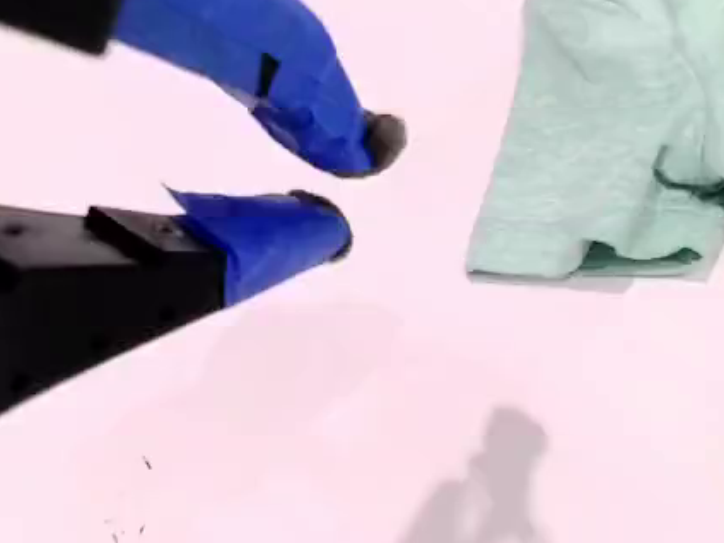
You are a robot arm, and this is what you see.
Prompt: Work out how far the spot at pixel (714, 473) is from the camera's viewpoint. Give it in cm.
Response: Roughly 12.6 centimeters.

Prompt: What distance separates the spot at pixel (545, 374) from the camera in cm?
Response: Roughly 15.6 centimeters.

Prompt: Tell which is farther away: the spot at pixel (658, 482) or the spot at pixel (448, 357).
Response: The spot at pixel (448, 357).

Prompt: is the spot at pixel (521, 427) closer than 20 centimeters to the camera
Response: Yes.

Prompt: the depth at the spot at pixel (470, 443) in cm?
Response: Roughly 16.4 centimeters.

